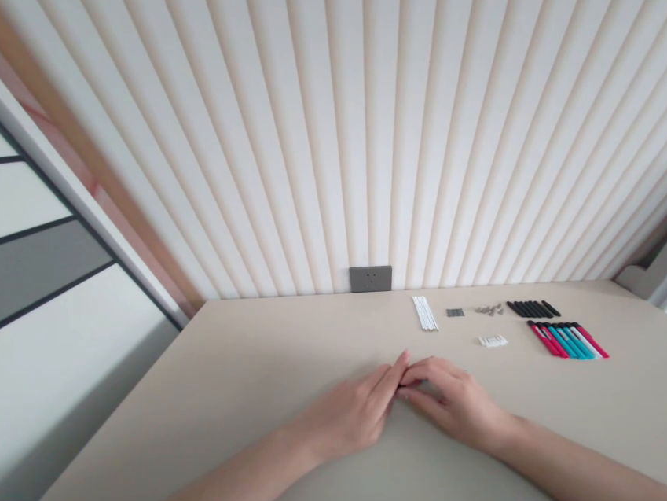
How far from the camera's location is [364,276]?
20.49 inches

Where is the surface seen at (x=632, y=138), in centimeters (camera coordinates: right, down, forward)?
(45.6, -22.9, 28.2)

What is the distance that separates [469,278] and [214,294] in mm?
1209

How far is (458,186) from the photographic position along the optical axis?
36.29 inches

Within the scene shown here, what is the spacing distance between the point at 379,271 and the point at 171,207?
0.375 m

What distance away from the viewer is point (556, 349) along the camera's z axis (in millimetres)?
350

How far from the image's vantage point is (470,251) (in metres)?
1.150

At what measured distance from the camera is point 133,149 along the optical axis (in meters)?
0.387

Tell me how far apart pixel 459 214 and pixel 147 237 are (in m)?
1.030

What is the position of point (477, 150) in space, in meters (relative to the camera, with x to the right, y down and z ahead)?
(0.528, -0.492, 0.810)

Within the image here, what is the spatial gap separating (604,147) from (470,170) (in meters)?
0.617

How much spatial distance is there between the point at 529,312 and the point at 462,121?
2.697 feet

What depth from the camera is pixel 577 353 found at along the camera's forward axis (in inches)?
13.30

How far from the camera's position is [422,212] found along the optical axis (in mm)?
1045

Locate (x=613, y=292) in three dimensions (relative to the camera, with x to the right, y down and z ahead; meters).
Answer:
(0.638, 0.131, 0.455)

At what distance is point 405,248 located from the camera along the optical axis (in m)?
1.184

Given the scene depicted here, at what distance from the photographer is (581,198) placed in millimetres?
360

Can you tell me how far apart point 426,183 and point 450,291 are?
654 mm
